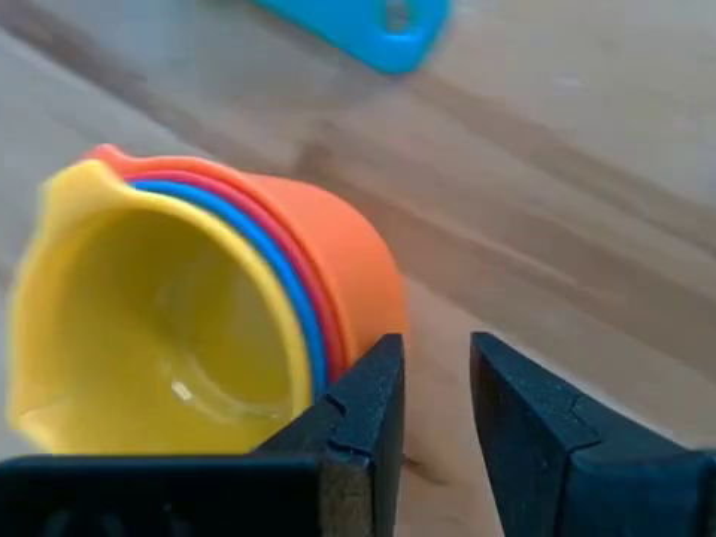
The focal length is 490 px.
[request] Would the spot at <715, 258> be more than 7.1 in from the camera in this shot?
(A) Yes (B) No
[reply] (B) No
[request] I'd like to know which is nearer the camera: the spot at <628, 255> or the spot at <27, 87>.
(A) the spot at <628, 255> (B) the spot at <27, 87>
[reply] (A) the spot at <628, 255>
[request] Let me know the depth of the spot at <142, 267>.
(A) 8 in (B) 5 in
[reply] (B) 5 in
